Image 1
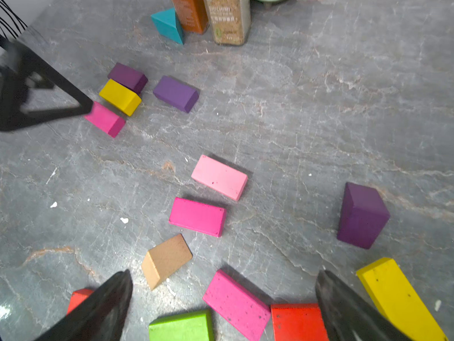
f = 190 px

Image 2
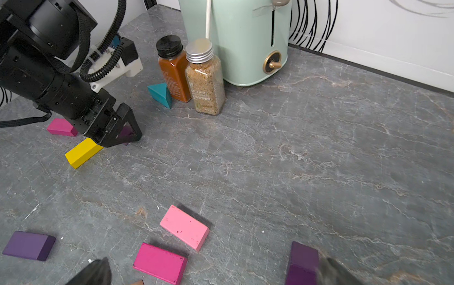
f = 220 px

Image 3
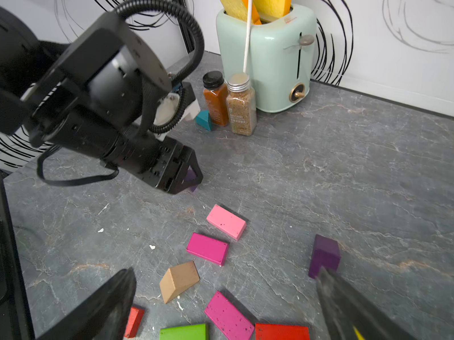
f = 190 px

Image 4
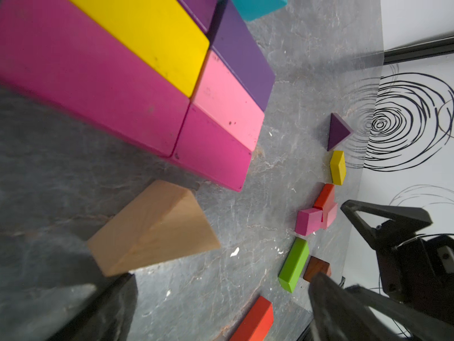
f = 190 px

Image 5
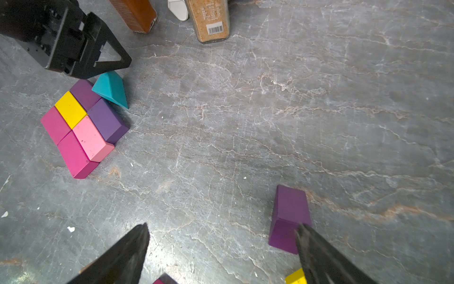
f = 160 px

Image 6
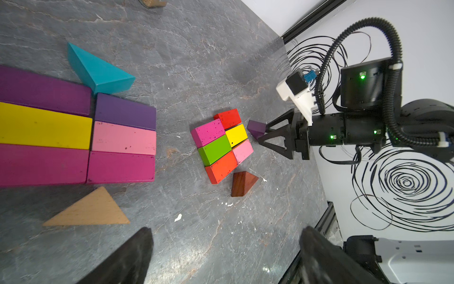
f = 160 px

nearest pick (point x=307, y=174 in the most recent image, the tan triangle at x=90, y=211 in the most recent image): the tan triangle at x=90, y=211 in the most recent image
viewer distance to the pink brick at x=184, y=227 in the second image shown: 27.7 cm
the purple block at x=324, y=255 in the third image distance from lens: 24.5 cm
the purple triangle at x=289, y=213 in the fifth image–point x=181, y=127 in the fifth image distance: 15.8 cm
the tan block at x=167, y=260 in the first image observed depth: 19.9 cm
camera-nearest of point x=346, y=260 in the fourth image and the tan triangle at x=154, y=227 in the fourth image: the tan triangle at x=154, y=227 in the fourth image
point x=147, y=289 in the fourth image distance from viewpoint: 10.5 cm
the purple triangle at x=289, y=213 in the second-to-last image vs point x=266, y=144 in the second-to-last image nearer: the purple triangle at x=289, y=213 in the second-to-last image
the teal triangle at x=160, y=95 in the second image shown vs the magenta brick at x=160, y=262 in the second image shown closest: the magenta brick
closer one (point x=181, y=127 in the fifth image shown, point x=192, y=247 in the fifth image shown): point x=192, y=247 in the fifth image shown
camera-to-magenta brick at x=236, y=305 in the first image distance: 18.2 cm
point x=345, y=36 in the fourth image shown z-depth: 31.0 cm
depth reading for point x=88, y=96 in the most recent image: 15.8 cm
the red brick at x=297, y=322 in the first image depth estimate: 17.0 cm
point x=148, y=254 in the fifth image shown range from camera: 17.8 cm
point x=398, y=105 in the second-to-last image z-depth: 17.8 cm
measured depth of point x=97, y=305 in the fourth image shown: 6.9 cm
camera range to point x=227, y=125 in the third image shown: 45.7 cm
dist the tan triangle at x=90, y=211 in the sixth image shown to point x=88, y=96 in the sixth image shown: 10.4 cm
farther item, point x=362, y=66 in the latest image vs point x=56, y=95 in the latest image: point x=362, y=66 in the latest image
